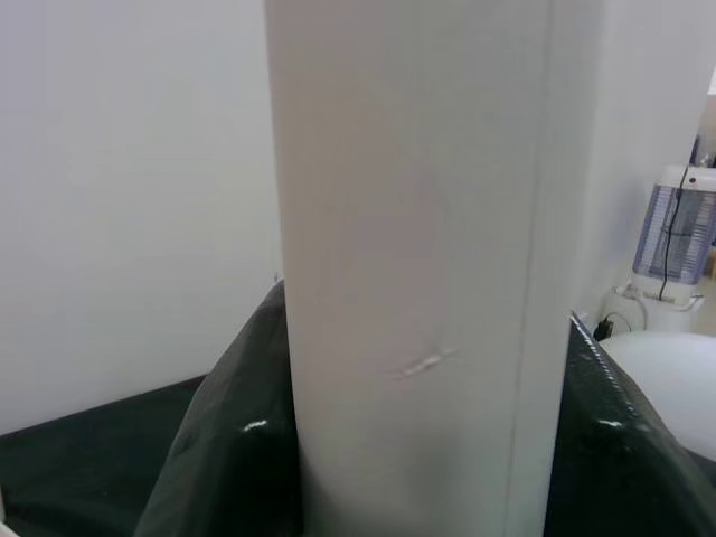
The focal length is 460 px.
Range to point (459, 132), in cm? about 5.6 cm
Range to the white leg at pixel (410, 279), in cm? about 5.4 cm
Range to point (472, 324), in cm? about 5.5 cm
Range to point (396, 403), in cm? about 5.6 cm
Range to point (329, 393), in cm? about 5.8 cm
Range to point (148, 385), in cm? about 53.7 cm
